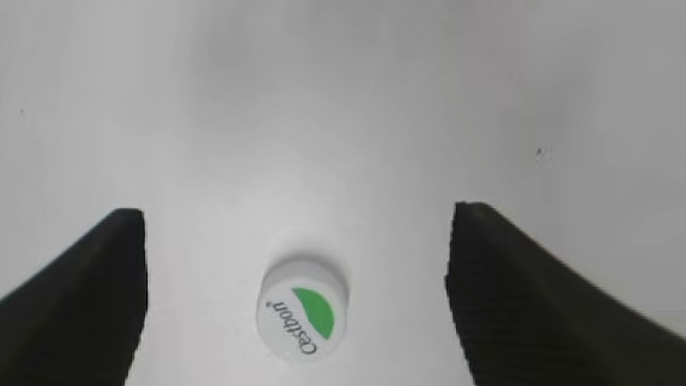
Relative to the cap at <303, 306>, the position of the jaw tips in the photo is higher.
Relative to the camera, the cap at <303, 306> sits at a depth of 19.7 cm.
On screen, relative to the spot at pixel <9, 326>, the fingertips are higher.
